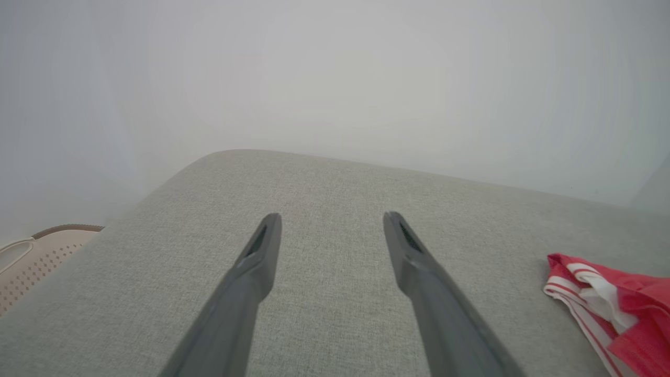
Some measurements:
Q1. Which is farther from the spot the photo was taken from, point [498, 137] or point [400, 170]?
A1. Point [498, 137].

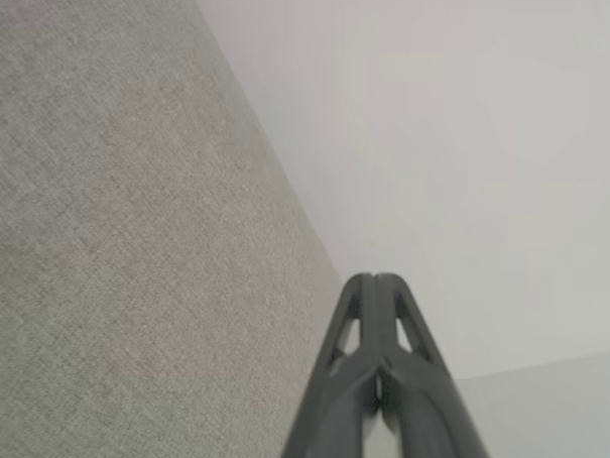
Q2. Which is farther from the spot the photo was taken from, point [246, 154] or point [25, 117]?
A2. Point [246, 154].

